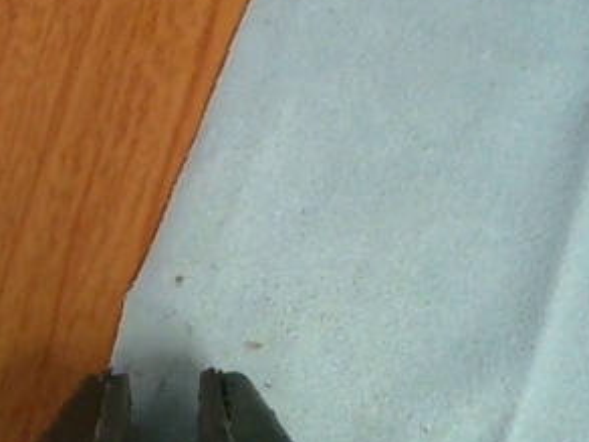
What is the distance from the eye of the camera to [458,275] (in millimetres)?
110

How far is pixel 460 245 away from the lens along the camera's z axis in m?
0.110

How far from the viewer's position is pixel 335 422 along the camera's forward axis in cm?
10.5

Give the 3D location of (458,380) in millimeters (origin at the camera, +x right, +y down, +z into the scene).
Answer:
(20, 20, 109)

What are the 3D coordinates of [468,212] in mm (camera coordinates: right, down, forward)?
(23, -1, 111)

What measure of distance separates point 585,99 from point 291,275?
48 millimetres

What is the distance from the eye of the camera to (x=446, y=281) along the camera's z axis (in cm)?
11.0

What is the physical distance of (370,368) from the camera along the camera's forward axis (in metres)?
0.107

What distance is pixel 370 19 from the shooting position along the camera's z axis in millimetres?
110

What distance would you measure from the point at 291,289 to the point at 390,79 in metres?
0.031

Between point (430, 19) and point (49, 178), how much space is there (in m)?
0.057

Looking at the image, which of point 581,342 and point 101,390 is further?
point 581,342

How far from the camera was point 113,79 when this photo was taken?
0.101 m

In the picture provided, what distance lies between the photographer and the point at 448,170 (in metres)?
0.111

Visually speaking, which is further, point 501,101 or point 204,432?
point 501,101

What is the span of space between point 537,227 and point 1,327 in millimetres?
72

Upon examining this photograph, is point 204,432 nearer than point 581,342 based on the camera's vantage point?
Yes

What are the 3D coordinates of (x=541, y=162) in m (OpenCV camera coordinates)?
(0.033, -0.008, 0.114)

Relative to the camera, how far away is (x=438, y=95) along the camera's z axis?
0.365ft

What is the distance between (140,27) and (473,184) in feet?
0.162
